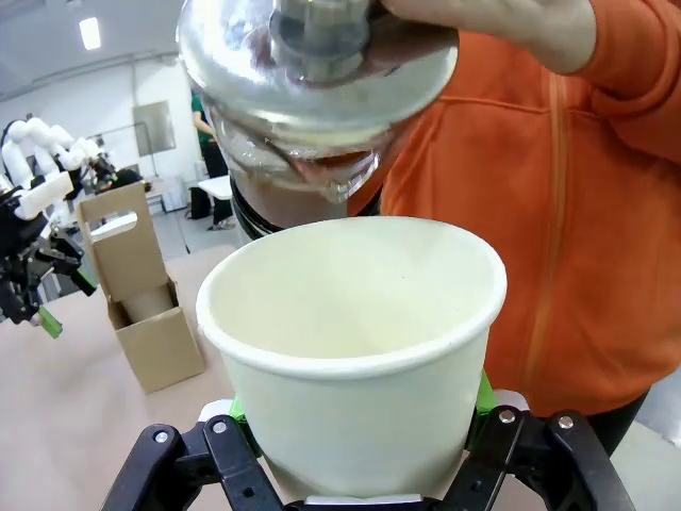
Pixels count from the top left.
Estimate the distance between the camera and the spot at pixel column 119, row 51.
Approx. 4136 millimetres
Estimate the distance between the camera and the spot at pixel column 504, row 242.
Approx. 278 millimetres
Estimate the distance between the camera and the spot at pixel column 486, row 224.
Approx. 284 millimetres
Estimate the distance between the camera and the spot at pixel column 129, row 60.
Approx. 4641 millimetres
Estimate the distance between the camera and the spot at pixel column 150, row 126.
Approx. 5100 millimetres
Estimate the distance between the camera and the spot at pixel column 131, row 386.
Approx. 412 millimetres
